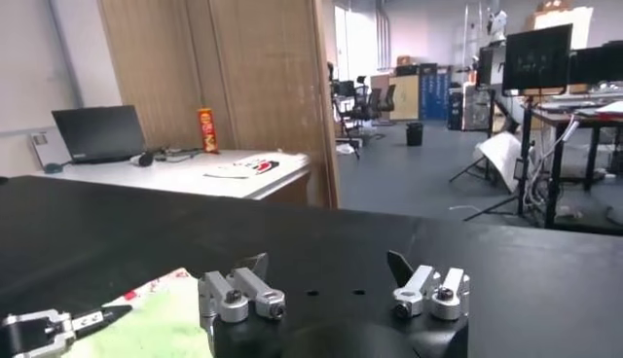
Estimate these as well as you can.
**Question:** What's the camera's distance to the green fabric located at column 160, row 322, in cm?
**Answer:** approx. 35 cm

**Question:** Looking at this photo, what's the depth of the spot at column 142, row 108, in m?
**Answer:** approx. 2.02 m

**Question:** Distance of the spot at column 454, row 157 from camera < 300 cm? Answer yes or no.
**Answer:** no

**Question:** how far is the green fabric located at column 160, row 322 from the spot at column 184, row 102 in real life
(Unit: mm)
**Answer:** approx. 1905 mm

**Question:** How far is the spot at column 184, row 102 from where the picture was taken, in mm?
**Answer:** approx. 2011 mm

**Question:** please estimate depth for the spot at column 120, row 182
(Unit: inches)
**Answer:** approx. 45 in

